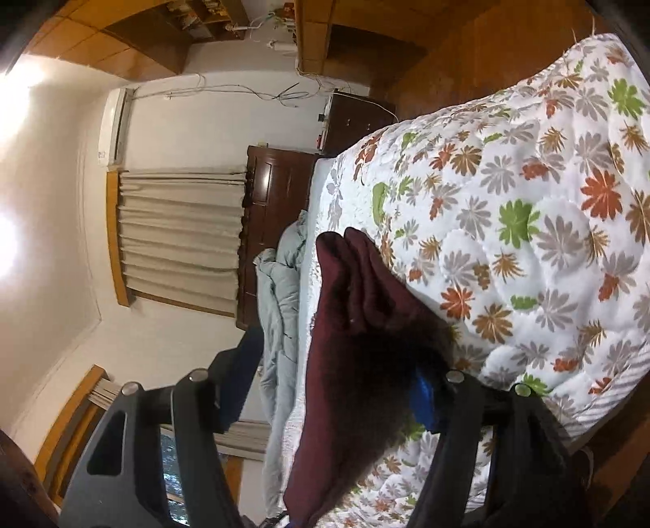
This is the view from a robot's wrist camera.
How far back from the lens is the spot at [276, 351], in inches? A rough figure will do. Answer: Somewhere near 58 inches.
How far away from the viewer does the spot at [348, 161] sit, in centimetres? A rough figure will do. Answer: Roughly 31 centimetres from the viewpoint.
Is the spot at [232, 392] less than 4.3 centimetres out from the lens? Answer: no
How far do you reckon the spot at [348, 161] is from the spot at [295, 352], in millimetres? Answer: It's about 1301 millimetres.
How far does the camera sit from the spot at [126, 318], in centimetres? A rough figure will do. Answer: It's 234 centimetres away.
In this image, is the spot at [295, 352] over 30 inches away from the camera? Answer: yes
